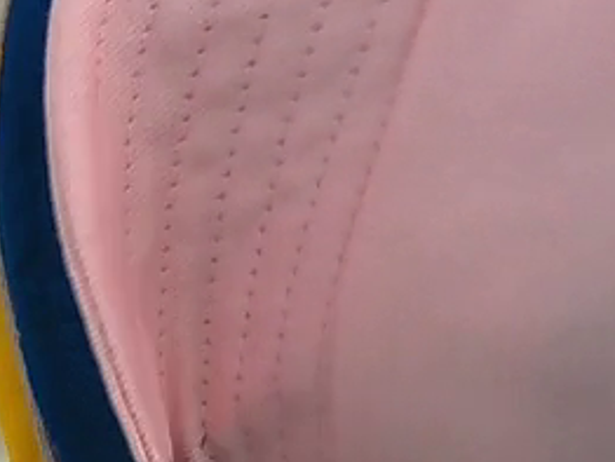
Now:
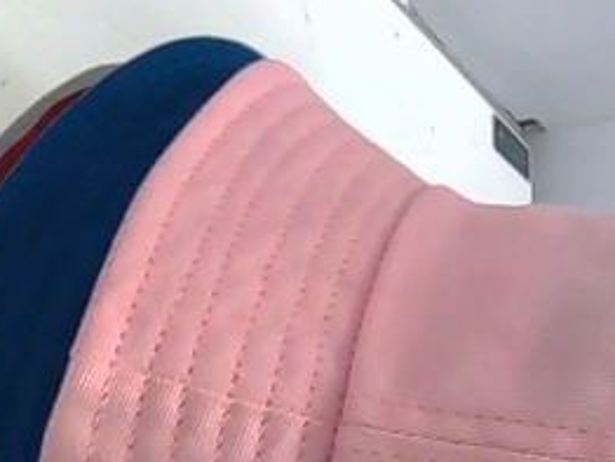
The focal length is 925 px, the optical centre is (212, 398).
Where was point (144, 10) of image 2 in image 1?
out of view
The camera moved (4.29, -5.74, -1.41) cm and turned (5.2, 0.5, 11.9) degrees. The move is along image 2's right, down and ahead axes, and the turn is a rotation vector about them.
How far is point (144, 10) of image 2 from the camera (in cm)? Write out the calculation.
In image 1: out of view, so can't triangulate
Depth ≈ 42.5 cm
